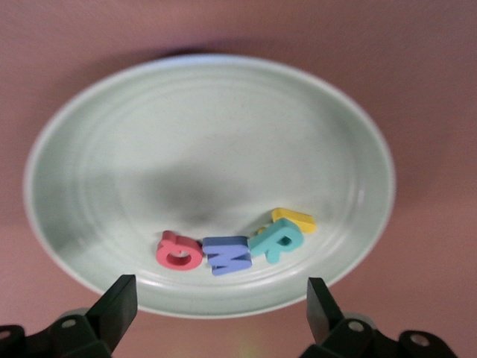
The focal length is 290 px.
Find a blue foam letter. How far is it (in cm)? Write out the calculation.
Pixel: (282, 236)
Endpoints: (258, 255), (297, 226)
Apparent size = sqrt((297 - 258)^2 + (255 - 226)^2) = 49 px
True size ≈ 3.4 cm
Distance = focal length * true size / apparent size = 290 * 3.4 / 49 = 20.1 cm
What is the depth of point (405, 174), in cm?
18.8
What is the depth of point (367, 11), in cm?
12.5
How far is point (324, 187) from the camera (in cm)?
18.2
